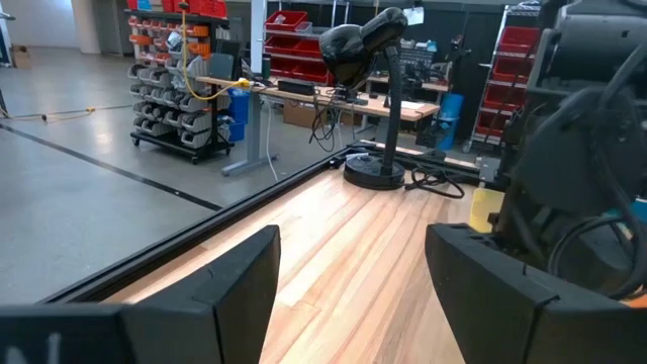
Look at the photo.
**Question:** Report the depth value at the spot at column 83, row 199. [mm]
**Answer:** 2231 mm

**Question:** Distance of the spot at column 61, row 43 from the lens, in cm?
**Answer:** 620.8 cm

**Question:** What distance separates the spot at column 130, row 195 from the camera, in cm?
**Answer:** 234.3 cm

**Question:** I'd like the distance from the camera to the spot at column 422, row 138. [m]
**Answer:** 2.114 m

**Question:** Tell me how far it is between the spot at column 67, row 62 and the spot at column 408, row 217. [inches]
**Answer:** 321.4 in

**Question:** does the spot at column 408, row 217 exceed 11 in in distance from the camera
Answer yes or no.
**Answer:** yes

